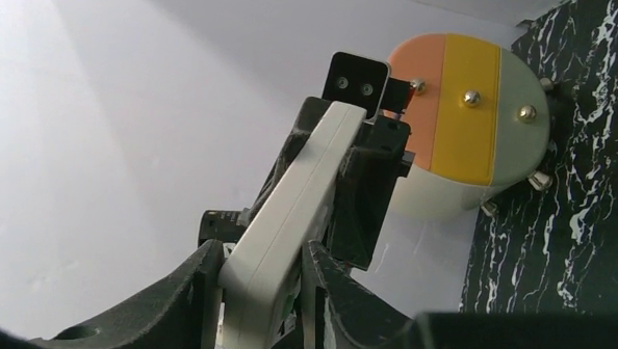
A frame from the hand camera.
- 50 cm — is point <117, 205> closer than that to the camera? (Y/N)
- N
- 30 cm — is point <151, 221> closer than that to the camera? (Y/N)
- N
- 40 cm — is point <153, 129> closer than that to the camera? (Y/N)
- N
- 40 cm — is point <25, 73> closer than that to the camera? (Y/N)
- N
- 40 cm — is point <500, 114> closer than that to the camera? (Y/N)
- N
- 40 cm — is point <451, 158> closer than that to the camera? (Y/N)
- N
